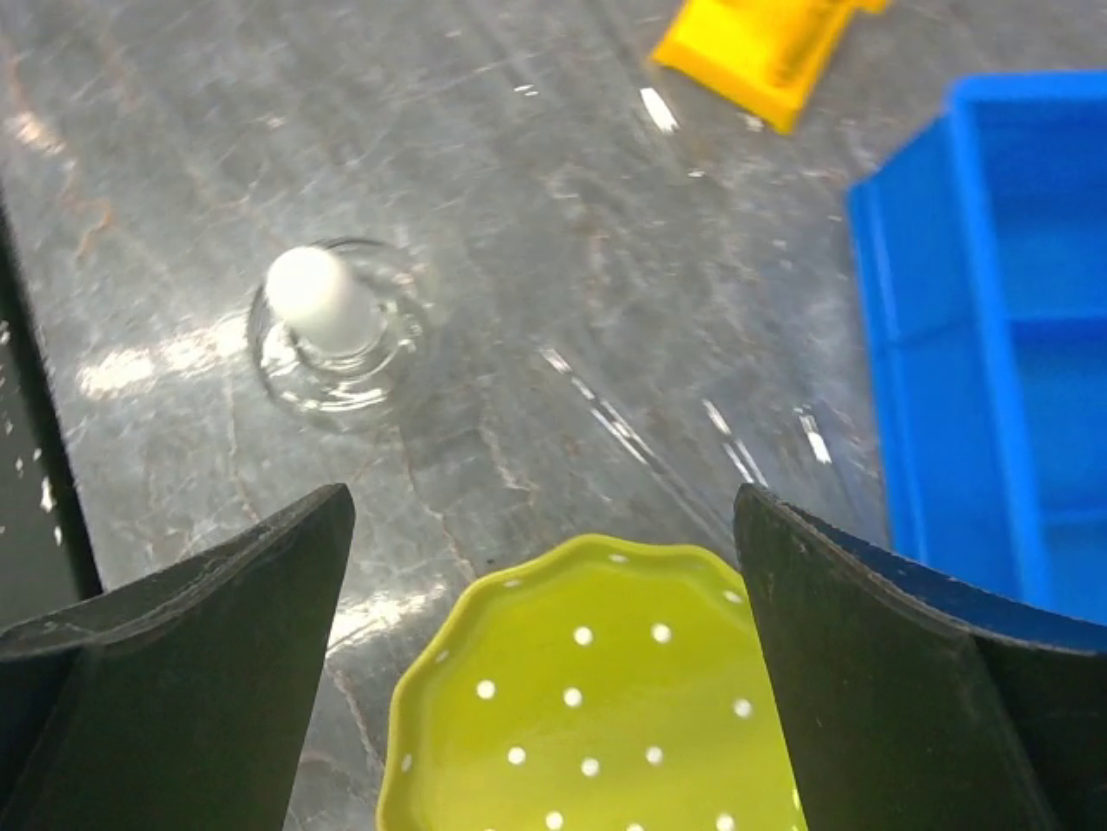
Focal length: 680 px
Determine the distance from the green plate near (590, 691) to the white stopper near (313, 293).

Approximately 19.9 cm.

